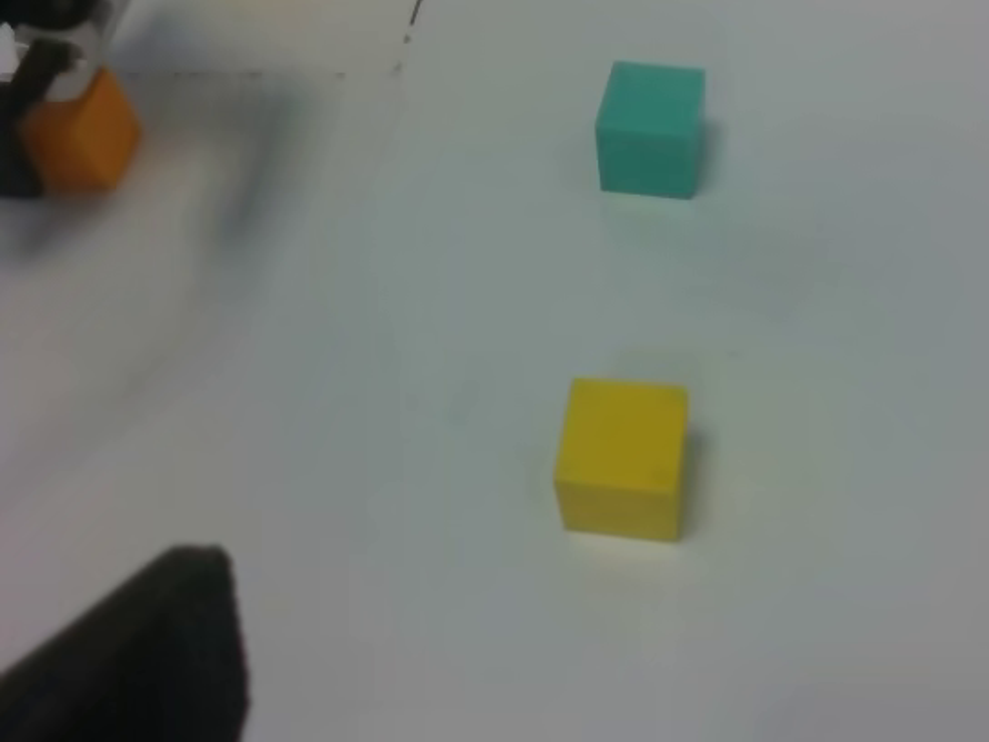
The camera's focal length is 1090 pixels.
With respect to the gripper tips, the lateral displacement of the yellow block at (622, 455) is 9 millimetres to the right.
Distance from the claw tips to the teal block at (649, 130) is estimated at 303 millimetres.
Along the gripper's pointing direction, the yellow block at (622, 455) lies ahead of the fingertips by 181 millimetres.
